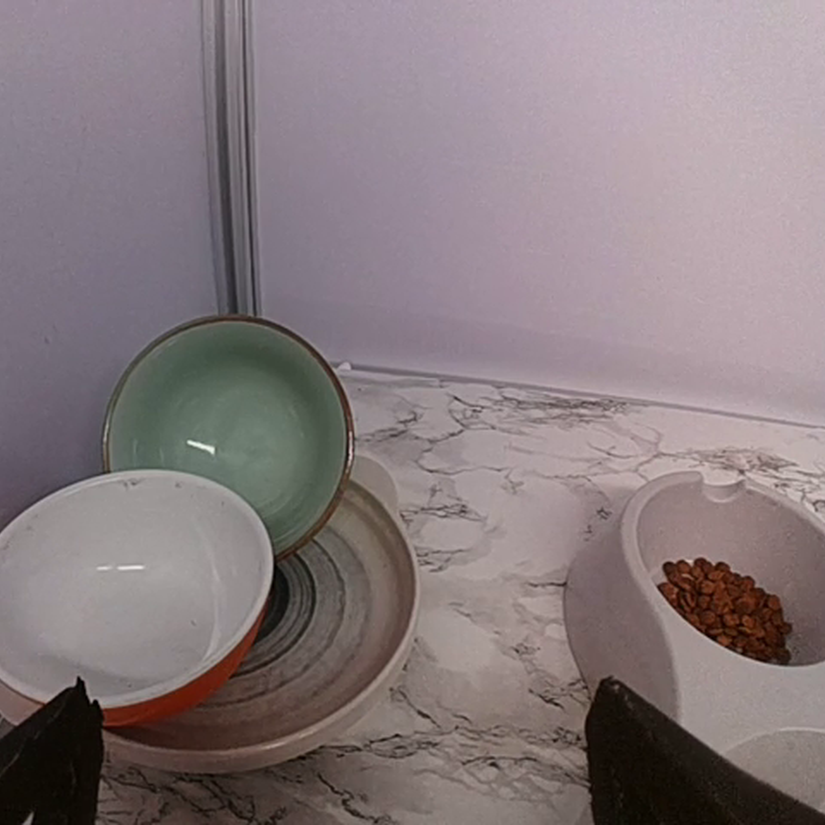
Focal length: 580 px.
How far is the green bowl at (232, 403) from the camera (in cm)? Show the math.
Real size ~ 11.5 cm
Opposite edges: (131, 366), (345, 475)
Size in the image = sqrt((345 - 131)**2 + (475 - 366)**2) = 240 px
Distance from the camera = focal length * real size / size in the image = 580 * 11.5 / 240 = 27.8 cm
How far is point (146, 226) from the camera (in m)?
0.353
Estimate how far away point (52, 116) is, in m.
0.242
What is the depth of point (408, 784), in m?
0.189
